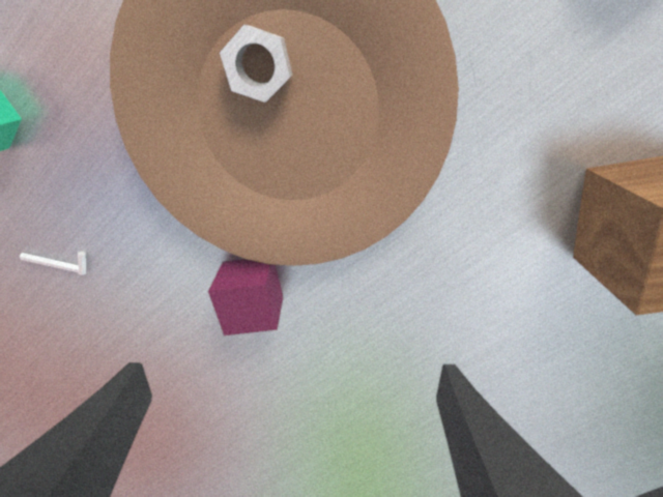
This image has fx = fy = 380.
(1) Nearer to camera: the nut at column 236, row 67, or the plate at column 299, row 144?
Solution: The nut.
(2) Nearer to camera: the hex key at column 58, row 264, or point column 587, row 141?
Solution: Point column 587, row 141.
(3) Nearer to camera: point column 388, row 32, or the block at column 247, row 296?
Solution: Point column 388, row 32.
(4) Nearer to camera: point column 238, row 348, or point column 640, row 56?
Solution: Point column 640, row 56.
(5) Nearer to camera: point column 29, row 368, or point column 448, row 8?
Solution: Point column 448, row 8.
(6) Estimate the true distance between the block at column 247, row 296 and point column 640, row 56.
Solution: Roughly 21.7 cm.
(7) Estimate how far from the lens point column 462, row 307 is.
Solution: Roughly 24.1 cm.
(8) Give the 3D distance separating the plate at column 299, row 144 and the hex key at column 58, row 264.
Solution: Roughly 15.9 cm.
